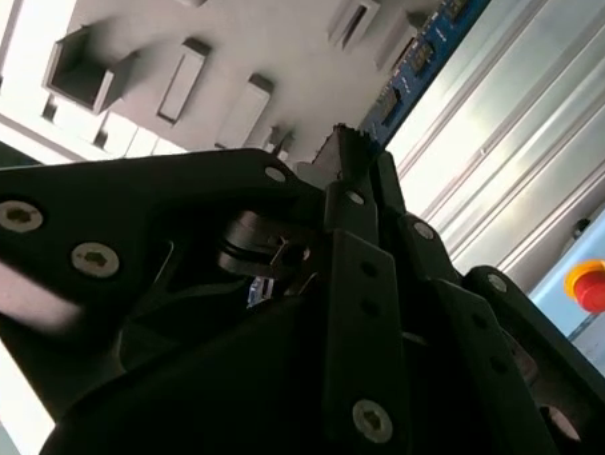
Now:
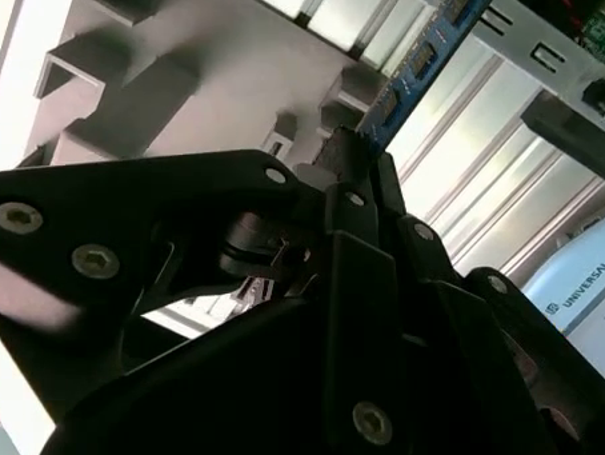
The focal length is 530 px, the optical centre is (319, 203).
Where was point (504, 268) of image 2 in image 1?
[595, 175]
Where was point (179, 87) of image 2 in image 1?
out of view
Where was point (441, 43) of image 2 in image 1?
moved
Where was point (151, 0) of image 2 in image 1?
out of view
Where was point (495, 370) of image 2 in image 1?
on the gripper
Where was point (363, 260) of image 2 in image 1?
on the gripper
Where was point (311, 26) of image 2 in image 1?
out of view
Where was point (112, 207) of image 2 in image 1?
on the gripper
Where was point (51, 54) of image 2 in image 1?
out of view
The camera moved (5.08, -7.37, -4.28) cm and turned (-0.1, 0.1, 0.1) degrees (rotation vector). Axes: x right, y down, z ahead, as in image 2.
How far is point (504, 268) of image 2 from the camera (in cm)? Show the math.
In image 1: (595, 175)
Lens distortion: small
Corrected for the turn = (595, 175) rotated by (0.1, -0.1, -0.1) degrees = (594, 174)
Parallax in y = 174 - 268 = -94 px
Pixels from centre = 174 - 203 = -29 px
Depth = (focal length × move down - pixels from centre × move ahead) / parallax = (530 × (-7.37) - (-29) × (-4.28)) / (-94) = (-3906.1 - 124.12) / (-94) = -4030.22 / (-94) = 42.9 cm
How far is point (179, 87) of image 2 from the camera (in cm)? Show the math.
In image 1: out of view, so can't triangulate
Depth ≈ 33.0 cm
